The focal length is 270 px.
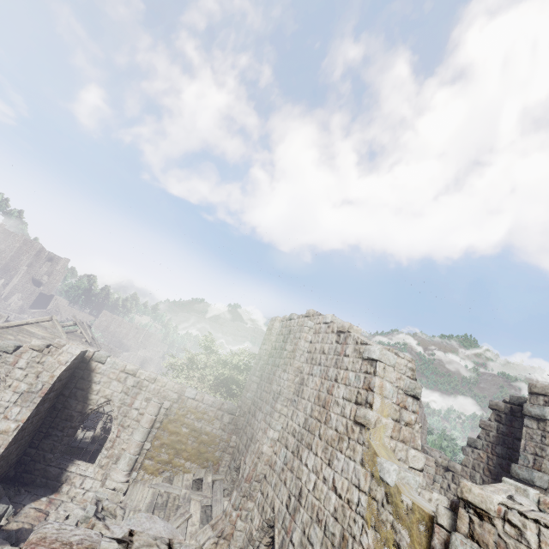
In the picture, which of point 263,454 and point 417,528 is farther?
point 263,454

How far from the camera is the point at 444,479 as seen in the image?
1389 centimetres

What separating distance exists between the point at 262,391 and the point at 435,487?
9.88 metres

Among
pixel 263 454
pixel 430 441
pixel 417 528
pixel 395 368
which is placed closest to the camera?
pixel 417 528

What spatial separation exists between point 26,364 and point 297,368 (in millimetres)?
13113

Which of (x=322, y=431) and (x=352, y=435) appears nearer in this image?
(x=352, y=435)

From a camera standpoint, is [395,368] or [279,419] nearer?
[395,368]

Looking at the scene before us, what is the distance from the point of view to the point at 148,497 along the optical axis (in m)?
12.7

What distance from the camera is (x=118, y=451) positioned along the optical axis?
13.7 m

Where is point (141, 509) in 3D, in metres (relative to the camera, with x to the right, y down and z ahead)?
(-5.70, 10.12, 11.80)

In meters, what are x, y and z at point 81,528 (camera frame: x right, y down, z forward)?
(-1.96, 2.57, 2.78)

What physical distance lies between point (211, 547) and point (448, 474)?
11684mm

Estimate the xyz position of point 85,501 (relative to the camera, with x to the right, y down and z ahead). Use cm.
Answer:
(-887, 1064, 1288)

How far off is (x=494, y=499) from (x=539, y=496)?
45.7 inches

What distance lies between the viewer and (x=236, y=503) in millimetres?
10812

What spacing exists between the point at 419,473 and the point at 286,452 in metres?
4.57

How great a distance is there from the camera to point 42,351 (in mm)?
13625

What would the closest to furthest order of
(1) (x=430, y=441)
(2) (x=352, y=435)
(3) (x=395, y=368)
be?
(2) (x=352, y=435) < (3) (x=395, y=368) < (1) (x=430, y=441)

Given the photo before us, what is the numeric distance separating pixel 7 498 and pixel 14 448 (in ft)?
6.34

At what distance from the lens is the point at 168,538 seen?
3170mm

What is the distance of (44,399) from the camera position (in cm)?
1149

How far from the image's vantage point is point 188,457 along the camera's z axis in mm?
14828

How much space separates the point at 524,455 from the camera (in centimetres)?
1070
